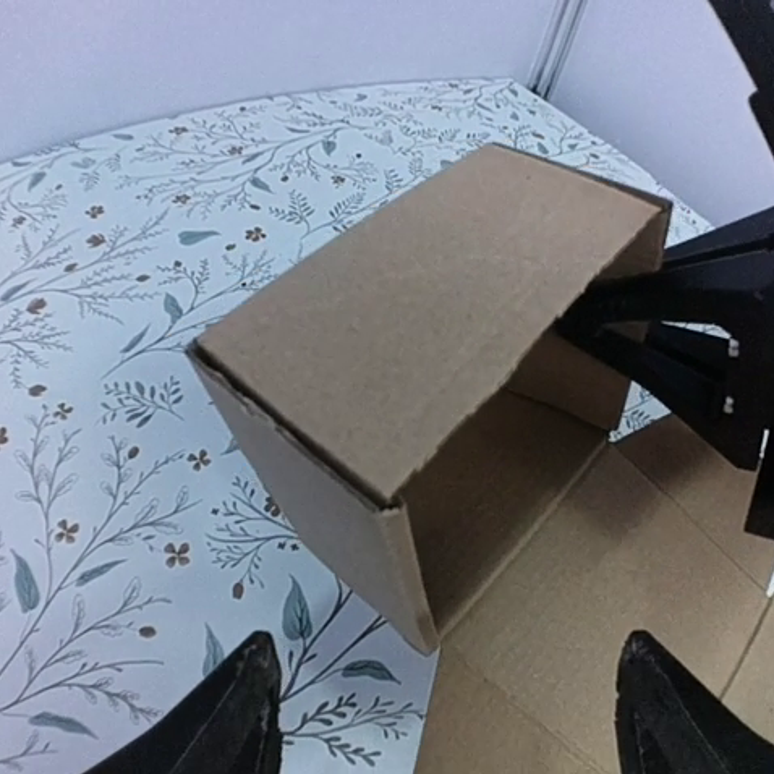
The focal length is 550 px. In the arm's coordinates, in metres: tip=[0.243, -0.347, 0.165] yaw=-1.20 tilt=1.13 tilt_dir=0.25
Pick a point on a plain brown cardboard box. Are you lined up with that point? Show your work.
Plain brown cardboard box: at (397, 389)
Spot straight below the gripper: (357, 719)
Gap right in the picture ≈ -0.017 m, after correcting for the viewing angle (in raw pixels, the point is right of the landing spot)
Gap up in the picture ≈ 0.043 m
Picture right, in the arm's axes = (cos(yaw), sin(yaw)) = (cos(-1.20), sin(-1.20)) = (0.362, -0.932)
Picture up, in the arm's axes = (-sin(yaw), cos(yaw)) = (0.932, 0.362)
Move = gap right × picture right + gap up × picture up = -0.017 × (0.362, -0.932) + 0.043 × (0.932, 0.362) = (0.034, 0.031) m
Goal = tip + move = (0.243, -0.347) + (0.034, 0.031) = (0.277, -0.316) m
Distance to move = √(0.034² + 0.031²) = 0.046 m
Lined up (within 0.02 m)? 0.046 ≥ 0.02, so no
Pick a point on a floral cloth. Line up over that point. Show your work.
Floral cloth: at (114, 543)
Spot straight below the gripper: (357, 719)
Gap right in the picture ≈ -0.130 m
Gap up in the picture ≈ 0.067 m
Picture right, in the arm's axes = (cos(yaw), sin(yaw)) = (cos(-1.20), sin(-1.20)) = (0.362, -0.932)
Picture up, in the arm's axes = (-sin(yaw), cos(yaw)) = (0.932, 0.362)
Move = gap right × picture right + gap up × picture up = -0.130 × (0.362, -0.932) + 0.067 × (0.932, 0.362) = (0.015, 0.145) m
Goal = tip + move = (0.243, -0.347) + (0.015, 0.145) = (0.258, -0.202) m
Distance to move = √(0.015² + 0.145²) = 0.146 m
Already lined up (within 0.02 m)? 0.146 ≥ 0.02, so no
